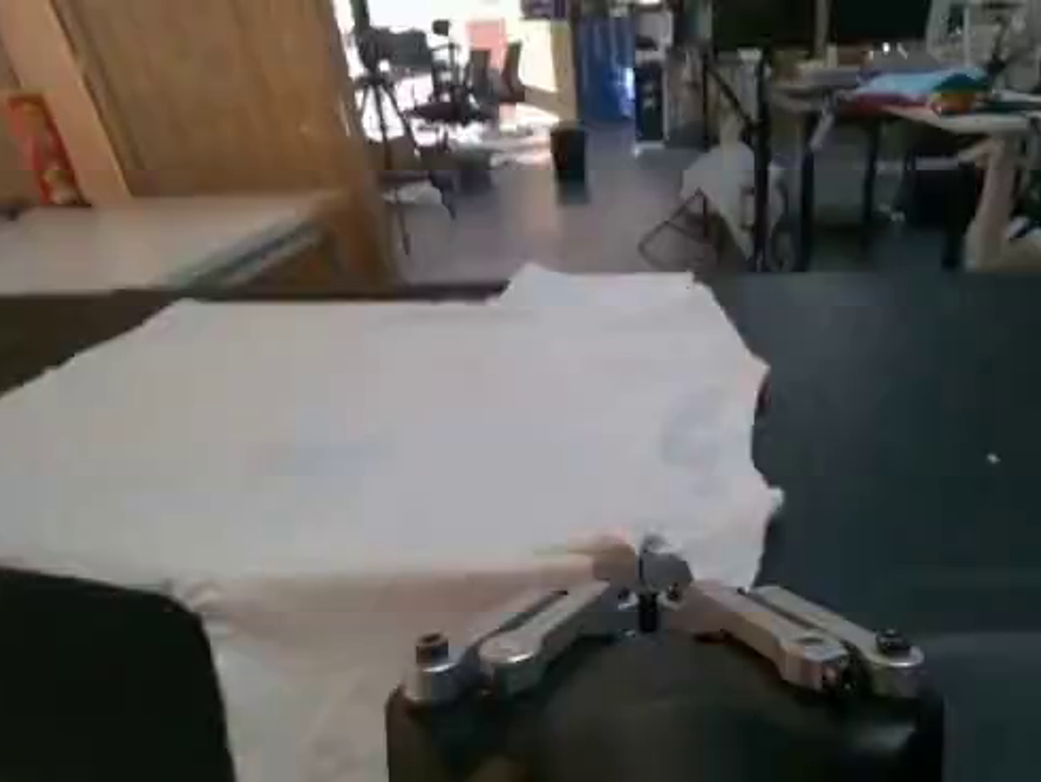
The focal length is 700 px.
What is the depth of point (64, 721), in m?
0.293
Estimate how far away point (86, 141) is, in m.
1.476
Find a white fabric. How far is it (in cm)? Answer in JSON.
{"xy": [334, 468], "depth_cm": 44.2}
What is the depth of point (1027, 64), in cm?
265.3
